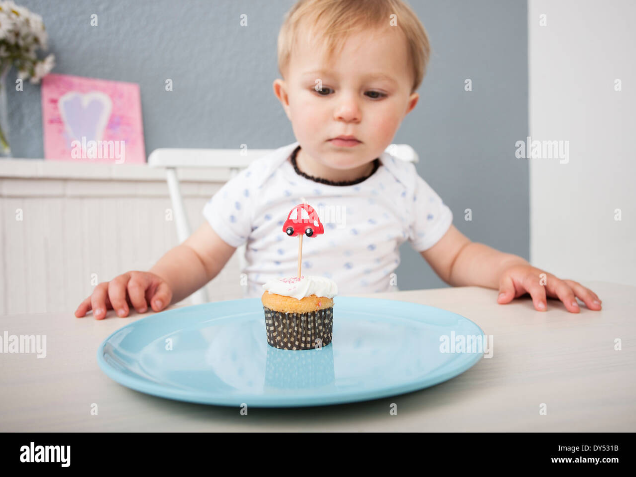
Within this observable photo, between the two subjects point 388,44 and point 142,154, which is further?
point 142,154

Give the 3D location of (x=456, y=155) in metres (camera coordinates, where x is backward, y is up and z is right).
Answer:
(-2.23, 0.37, 0.62)

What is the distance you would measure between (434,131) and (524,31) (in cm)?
65

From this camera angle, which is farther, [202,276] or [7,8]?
[7,8]

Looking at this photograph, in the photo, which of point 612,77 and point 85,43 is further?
point 612,77

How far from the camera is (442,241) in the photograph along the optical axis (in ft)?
4.18

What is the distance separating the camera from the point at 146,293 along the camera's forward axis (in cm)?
86

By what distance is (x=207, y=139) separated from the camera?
1891mm

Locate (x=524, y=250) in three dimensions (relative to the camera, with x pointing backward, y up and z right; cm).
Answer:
(-240, -6, 99)

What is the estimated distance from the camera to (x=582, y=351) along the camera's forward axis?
565mm

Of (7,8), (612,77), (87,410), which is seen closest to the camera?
(87,410)

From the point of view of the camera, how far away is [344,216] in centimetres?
123

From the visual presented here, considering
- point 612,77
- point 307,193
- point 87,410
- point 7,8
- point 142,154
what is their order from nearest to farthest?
point 87,410
point 307,193
point 7,8
point 142,154
point 612,77

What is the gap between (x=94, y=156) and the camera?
1705 mm

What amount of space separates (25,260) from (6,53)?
2.11 feet

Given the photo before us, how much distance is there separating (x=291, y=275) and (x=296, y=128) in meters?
0.34

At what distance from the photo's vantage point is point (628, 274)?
7.20ft

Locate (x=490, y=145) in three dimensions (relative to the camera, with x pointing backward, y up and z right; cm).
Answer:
(-228, 42, 78)

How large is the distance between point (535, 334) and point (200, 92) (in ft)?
5.15

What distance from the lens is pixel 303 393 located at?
0.41m

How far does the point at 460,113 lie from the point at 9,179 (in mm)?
1768

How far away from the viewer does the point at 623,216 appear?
7.31 ft

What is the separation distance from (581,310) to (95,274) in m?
1.52
